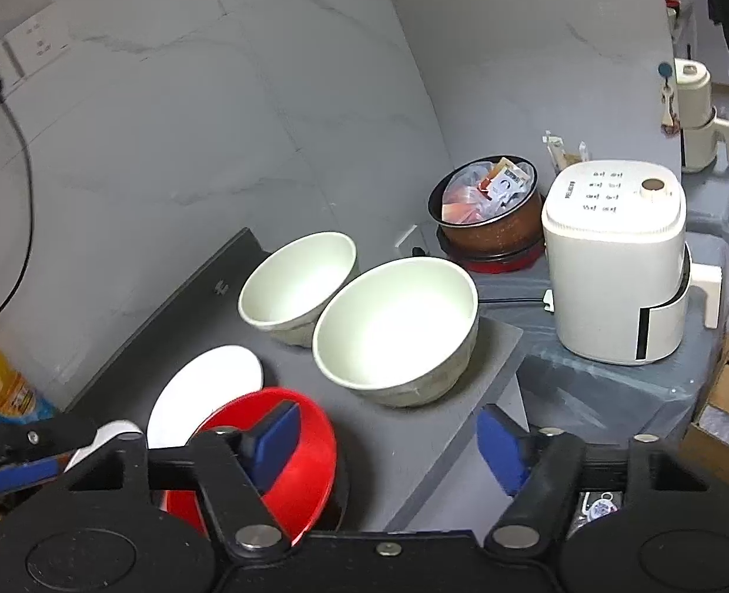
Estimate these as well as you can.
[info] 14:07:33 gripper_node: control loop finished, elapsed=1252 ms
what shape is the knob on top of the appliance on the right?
the knob is round.

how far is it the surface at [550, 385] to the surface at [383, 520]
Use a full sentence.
The Euclidean distance from the surface at [550, 385] to the surface at [383, 520] measures 437 millimeters.

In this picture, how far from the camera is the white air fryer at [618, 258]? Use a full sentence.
The distance from the camera to the white air fryer at [618, 258] is 447 millimeters.

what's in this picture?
a gripper is held over a grey surface with some bowls and a plate on it, next to a marble-look wall and a countertop appliance with a handle.

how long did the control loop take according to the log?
1252 ms

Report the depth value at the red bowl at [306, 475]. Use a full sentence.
The z-distance from the camera to the red bowl at [306, 475] is 350 millimeters.

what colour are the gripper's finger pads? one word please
blue

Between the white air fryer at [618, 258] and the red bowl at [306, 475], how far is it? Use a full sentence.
Taking depth into account, the red bowl at [306, 475] and the white air fryer at [618, 258] are 411 millimeters apart.

